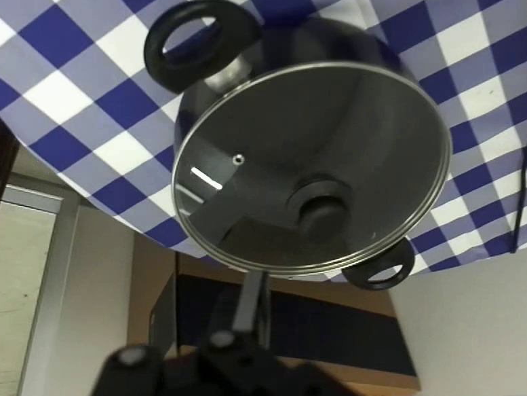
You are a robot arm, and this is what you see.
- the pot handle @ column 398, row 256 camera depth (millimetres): 549
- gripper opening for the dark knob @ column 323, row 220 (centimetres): 4.1
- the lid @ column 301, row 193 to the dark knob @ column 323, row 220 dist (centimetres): 2.8
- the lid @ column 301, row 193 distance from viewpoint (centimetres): 40.6
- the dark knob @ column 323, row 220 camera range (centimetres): 40.5
